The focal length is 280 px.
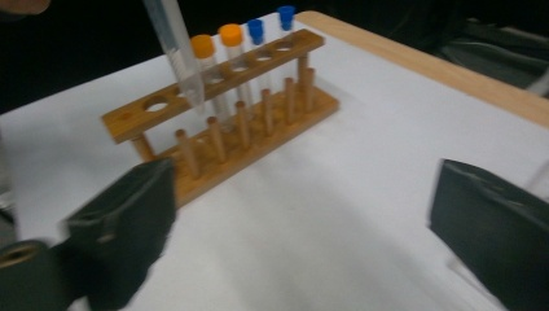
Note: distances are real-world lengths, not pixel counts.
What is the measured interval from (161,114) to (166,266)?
0.418ft

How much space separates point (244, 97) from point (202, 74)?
0.197 feet

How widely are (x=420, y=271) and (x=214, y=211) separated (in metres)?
0.183

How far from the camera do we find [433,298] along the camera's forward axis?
20.7 centimetres

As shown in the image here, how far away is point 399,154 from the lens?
0.999ft

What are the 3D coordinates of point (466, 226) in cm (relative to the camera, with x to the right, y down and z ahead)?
(5.3, 1.9, 7.6)

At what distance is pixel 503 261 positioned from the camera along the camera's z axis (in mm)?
67

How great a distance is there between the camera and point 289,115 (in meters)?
0.316

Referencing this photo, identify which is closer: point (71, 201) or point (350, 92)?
point (71, 201)

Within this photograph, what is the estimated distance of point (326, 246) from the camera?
239mm

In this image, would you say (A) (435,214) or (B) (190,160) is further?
(B) (190,160)

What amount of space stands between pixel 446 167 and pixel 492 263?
2.7 centimetres

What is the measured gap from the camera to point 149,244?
70 millimetres

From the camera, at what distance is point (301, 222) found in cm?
25.6

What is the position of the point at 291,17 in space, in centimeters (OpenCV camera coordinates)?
(1.8, -13.9, 28.4)

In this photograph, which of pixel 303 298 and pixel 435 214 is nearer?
pixel 435 214

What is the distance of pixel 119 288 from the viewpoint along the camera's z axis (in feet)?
0.197

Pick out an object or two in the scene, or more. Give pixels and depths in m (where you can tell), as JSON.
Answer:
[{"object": "held tube", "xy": [176, 55], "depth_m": 0.168}, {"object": "rack", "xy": [220, 132]}]
